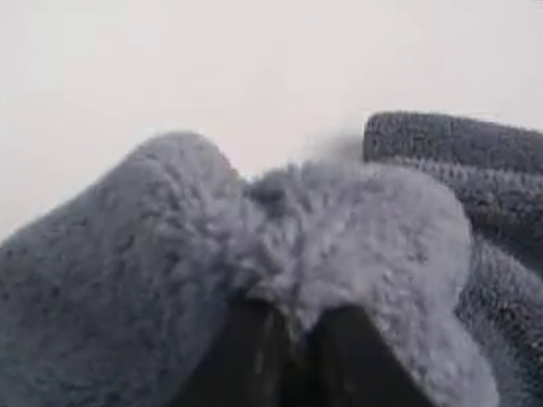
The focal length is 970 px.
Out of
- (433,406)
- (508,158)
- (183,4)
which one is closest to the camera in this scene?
(433,406)

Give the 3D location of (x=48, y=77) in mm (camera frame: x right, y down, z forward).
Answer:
(-84, -47, 363)

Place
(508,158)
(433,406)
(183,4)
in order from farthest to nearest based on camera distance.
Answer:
(183,4) > (508,158) > (433,406)

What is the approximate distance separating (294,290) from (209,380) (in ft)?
0.101

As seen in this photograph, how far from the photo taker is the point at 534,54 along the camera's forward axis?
0.391m

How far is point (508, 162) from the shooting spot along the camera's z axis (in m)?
0.326

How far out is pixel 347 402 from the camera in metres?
0.090

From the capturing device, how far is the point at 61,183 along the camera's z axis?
1.138 ft

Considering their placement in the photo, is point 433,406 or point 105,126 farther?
point 105,126

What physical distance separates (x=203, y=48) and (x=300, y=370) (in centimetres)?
27.9

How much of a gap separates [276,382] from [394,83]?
29.4cm

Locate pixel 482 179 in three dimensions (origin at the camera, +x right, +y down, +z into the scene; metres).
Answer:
(0.071, -0.008, 0.326)

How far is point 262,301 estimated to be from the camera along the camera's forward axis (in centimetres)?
11.3

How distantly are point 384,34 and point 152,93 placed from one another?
0.097m

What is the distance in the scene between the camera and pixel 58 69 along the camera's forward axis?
0.365 metres

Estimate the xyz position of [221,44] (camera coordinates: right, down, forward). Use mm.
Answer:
(-20, -62, 376)

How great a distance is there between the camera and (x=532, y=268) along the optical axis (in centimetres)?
32.6

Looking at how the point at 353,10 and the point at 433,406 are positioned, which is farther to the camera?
the point at 353,10

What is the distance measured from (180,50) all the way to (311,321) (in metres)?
0.276

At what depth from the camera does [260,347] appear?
0.100 m

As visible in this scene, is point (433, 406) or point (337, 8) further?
point (337, 8)

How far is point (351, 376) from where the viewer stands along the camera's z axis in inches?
3.72

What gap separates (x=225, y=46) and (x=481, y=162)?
0.368 ft
